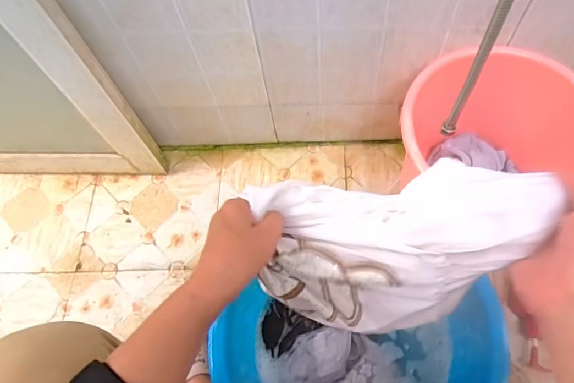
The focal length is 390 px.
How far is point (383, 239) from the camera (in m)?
0.329
